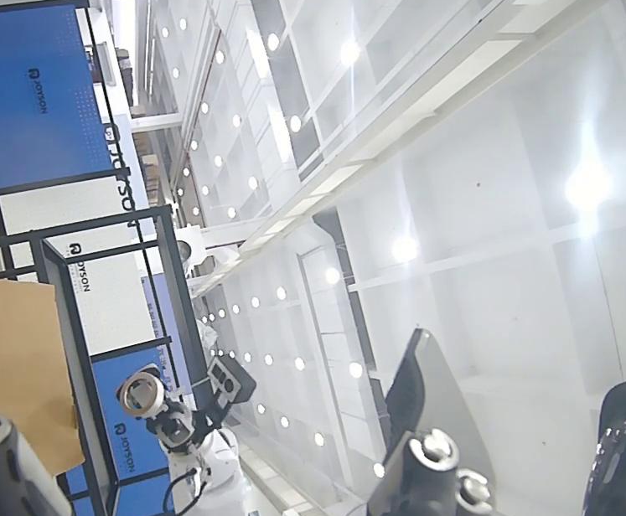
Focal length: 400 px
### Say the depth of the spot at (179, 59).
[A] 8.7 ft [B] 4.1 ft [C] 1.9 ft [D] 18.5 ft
D

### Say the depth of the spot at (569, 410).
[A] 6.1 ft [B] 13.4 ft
B

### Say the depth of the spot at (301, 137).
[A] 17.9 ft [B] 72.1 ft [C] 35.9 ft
A

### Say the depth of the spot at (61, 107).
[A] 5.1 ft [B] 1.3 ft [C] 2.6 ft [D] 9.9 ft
D

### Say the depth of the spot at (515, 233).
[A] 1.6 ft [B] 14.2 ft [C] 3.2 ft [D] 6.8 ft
B

